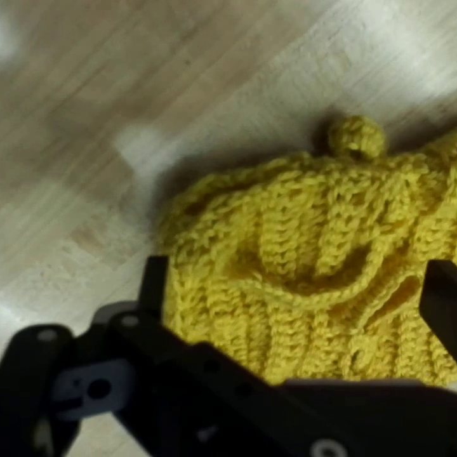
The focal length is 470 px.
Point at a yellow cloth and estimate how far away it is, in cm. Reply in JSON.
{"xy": [301, 237], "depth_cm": 19.1}
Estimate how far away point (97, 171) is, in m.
0.170
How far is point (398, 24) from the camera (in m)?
0.174
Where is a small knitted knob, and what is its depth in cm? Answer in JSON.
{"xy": [355, 132], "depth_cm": 17.5}
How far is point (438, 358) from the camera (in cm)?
25.7
